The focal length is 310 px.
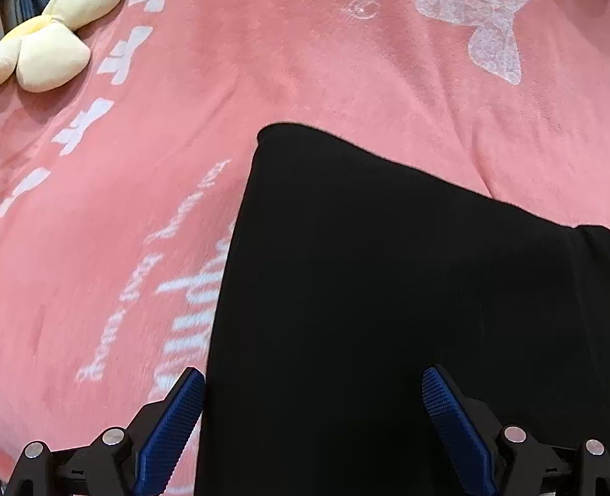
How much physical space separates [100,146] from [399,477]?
17.35 inches

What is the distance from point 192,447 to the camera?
13.2 cm

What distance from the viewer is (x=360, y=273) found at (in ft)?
0.423

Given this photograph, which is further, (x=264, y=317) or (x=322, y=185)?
(x=322, y=185)

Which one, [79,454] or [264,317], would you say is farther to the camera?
[264,317]

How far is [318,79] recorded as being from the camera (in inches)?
14.76

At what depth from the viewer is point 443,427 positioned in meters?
0.078

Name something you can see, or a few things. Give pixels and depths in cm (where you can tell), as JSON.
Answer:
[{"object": "cream flower plush", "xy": [34, 44]}, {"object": "pink blanket", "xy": [262, 74], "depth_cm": 37.8}, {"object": "black pants", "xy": [415, 313], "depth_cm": 12.1}]

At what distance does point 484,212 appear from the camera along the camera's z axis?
0.508 ft

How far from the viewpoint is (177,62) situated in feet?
1.262

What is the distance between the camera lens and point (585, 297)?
0.132m

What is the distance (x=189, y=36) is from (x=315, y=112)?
257 millimetres

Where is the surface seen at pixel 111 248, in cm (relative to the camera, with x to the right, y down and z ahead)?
(-14.9, -0.4, 21.1)

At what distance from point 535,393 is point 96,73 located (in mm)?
673

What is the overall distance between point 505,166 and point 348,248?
0.321 meters

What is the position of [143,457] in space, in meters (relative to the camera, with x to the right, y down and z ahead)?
(-0.040, 0.049, 0.057)

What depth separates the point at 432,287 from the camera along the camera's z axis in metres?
0.127

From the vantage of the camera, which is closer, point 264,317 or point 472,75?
point 264,317
